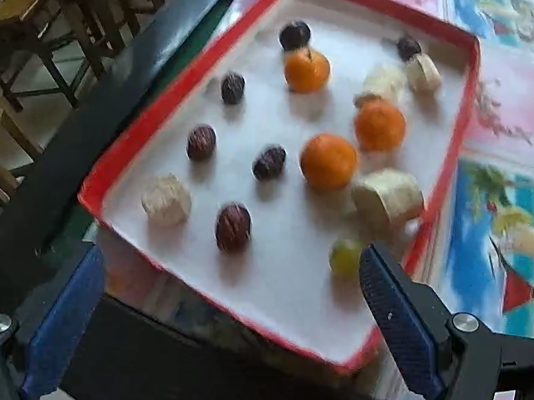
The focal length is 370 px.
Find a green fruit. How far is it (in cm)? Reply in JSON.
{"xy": [345, 253], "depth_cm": 20.0}
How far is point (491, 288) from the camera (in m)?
0.179
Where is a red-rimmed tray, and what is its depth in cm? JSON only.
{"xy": [281, 288], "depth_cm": 20.6}
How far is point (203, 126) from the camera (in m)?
0.268
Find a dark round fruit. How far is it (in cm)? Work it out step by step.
Location: (200, 146)
Edge pixels: (198, 161), (204, 124)
Size in the image = √((204 − 198)² + (161 − 124)²) = 37 px
Real size ≈ 2.7 cm
Distance = focal length × real size / size in the image = 370 × 2.7 / 37 = 27.0 cm
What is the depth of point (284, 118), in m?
0.280
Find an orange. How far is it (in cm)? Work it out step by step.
Location: (328, 160)
Edge pixels: (315, 187), (340, 137)
Size in the image = √((340 − 315)² + (187 − 137)²) = 56 px
Real size ≈ 3.5 cm
Distance = focal length × real size / size in the image = 370 × 3.5 / 56 = 23.1 cm
